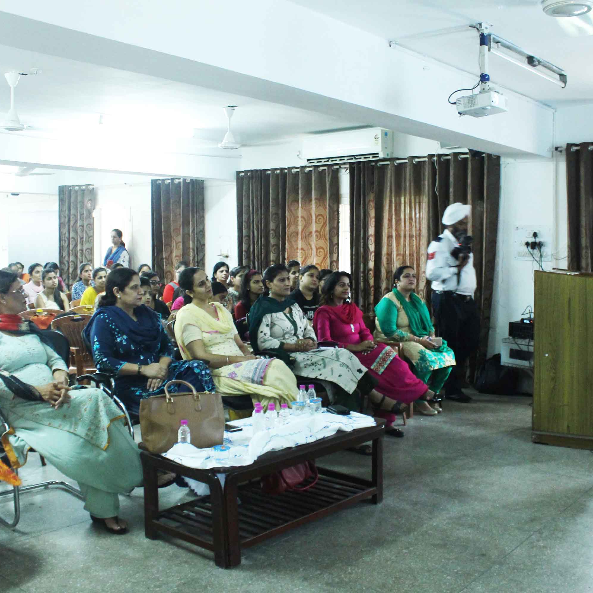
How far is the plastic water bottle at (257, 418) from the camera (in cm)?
351.4
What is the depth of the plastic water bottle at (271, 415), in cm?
353.5
